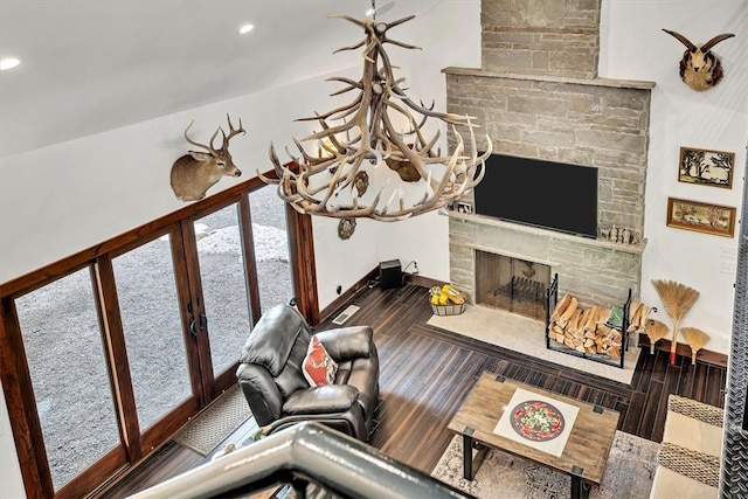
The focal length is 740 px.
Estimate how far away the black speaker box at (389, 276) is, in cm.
943.8
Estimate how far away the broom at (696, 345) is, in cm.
755.9
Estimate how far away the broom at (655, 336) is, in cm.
774.6
